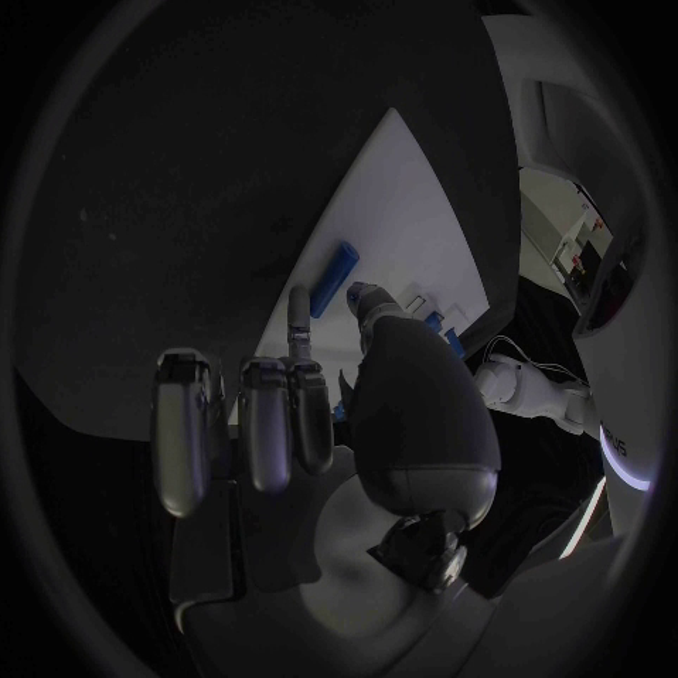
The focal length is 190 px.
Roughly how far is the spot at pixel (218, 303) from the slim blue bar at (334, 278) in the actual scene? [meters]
0.087 m
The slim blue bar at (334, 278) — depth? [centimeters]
12.1 cm
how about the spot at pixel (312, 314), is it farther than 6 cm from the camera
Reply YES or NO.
YES
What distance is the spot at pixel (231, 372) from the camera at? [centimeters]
18.5 cm
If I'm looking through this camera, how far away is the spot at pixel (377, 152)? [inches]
3.3 in
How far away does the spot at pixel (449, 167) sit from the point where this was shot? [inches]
3.8 in
